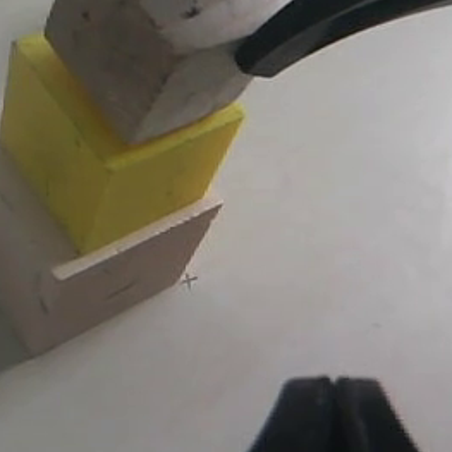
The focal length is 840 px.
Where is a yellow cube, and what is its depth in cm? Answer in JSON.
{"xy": [103, 186], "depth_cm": 28.2}
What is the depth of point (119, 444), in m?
0.368
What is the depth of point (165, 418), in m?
0.381
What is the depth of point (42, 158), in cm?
30.5
